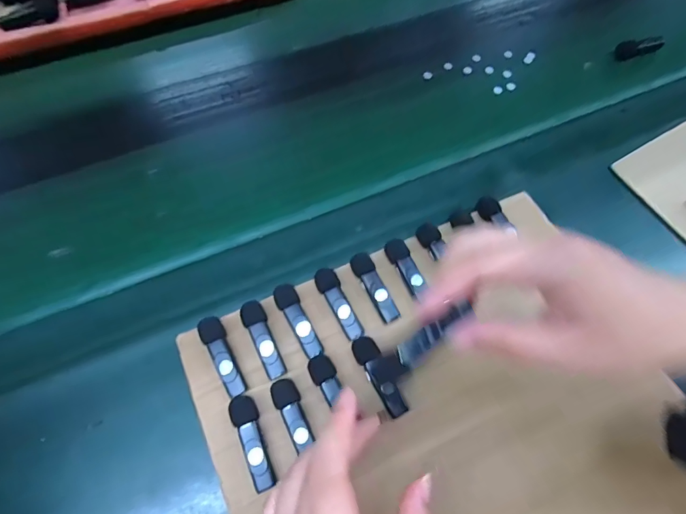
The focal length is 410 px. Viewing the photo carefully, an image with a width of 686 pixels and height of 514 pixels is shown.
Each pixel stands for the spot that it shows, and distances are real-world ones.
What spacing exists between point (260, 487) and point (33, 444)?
0.17 metres

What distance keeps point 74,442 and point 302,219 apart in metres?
0.25

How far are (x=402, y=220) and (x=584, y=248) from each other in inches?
8.12

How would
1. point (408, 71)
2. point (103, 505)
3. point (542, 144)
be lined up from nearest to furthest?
point (103, 505) → point (542, 144) → point (408, 71)

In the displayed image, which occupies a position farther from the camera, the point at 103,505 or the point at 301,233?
the point at 301,233

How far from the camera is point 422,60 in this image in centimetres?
51.3

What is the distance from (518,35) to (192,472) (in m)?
0.59

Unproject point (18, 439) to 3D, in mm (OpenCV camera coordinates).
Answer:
(-235, 132, 298)

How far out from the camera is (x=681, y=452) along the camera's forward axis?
0.22 meters

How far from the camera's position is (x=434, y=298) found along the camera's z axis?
21.3 cm

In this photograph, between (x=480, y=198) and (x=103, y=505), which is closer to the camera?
(x=103, y=505)

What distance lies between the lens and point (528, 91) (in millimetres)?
491

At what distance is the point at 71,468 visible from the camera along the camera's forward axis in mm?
296

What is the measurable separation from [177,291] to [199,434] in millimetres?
125

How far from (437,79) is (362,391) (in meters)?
0.38

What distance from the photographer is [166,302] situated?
36.2 centimetres

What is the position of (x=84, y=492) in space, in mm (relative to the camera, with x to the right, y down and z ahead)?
(-183, 167, 291)

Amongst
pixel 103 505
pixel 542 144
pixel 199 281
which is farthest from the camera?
pixel 542 144

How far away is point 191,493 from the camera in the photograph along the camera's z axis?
11.52 inches

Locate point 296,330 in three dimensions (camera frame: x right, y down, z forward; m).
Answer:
(-0.037, 0.059, 0.327)

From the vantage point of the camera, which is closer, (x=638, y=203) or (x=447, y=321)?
(x=447, y=321)

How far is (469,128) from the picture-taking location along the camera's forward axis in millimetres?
455

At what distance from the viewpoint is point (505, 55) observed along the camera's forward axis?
1.686 feet
